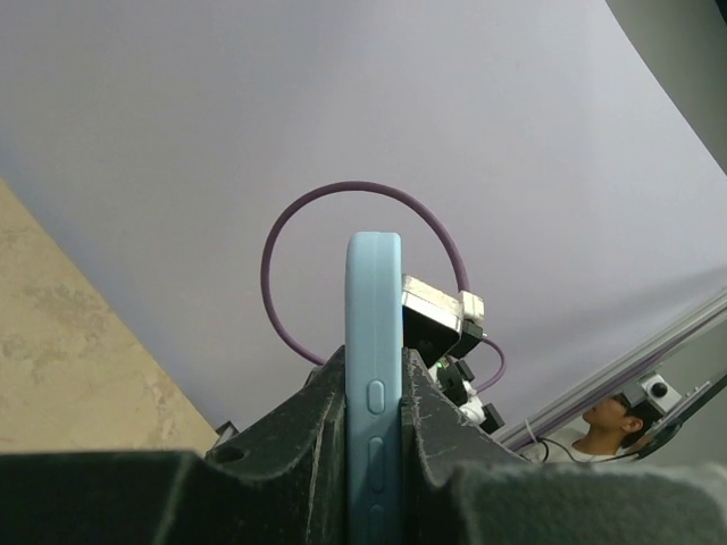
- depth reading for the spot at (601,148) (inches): 29.3
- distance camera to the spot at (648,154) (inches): 29.1
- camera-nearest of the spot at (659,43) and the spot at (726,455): spot at (659,43)
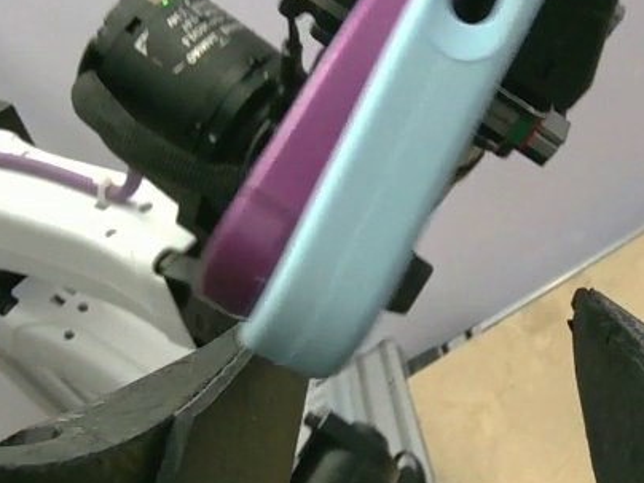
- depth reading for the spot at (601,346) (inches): 4.4
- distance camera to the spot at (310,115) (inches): 2.8
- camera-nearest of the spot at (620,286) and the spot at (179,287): spot at (179,287)
